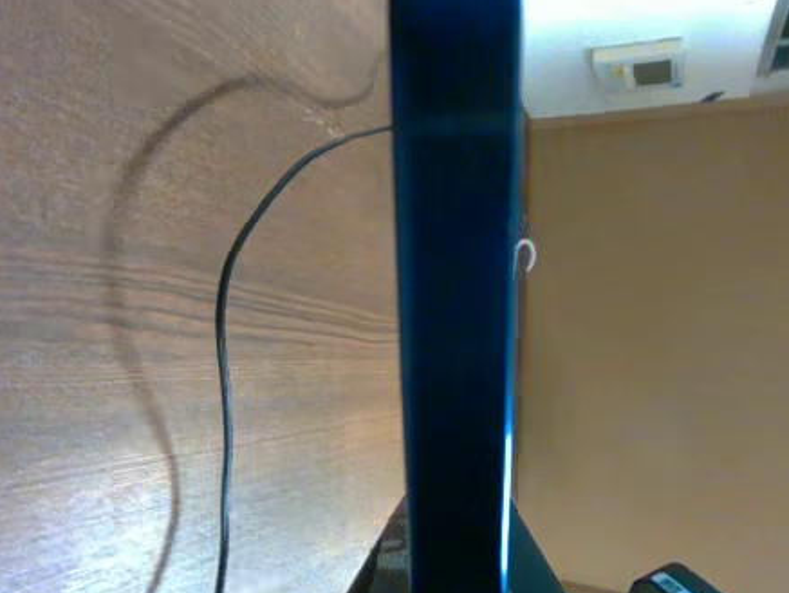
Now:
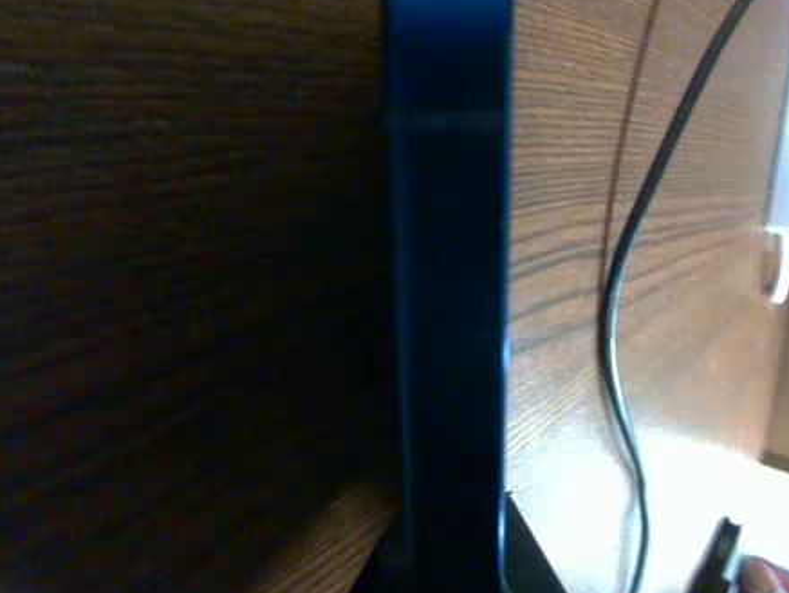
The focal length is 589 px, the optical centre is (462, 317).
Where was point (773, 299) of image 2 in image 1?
hidden
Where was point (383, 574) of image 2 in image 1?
on the gripper
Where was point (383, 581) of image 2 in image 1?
on the gripper
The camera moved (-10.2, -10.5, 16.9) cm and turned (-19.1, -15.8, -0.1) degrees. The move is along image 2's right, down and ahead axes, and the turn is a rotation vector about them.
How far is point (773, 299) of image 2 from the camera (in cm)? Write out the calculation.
Match in image 1: hidden, so can't triangulate
Depth ≈ 52.6 cm
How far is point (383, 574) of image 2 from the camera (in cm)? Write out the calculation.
Match in image 1: it moves with the camera, so can't triangulate
Depth ≈ 6.7 cm
